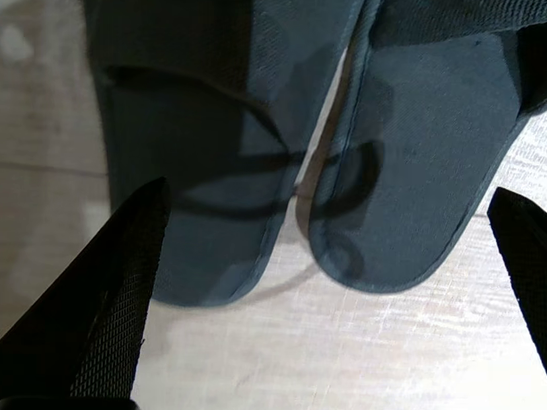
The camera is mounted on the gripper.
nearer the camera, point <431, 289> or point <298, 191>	Point <298, 191>.
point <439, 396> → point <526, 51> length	245mm.
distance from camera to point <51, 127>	179mm.
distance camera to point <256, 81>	160mm.
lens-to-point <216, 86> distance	164mm.
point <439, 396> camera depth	302mm.
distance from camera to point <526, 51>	167mm.
